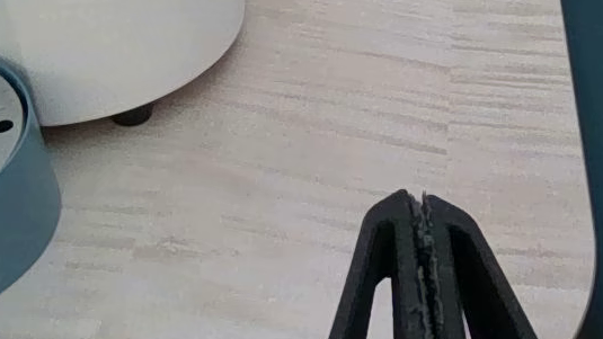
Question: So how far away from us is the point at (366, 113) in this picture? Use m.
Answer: Around 0.371 m.

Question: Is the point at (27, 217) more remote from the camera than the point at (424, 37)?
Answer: No.

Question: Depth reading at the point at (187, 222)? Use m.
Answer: Around 0.316 m.

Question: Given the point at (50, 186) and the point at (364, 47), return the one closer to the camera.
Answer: The point at (50, 186).

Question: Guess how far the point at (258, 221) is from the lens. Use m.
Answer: Around 0.316 m.

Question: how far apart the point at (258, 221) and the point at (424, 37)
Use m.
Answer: Around 0.170 m.

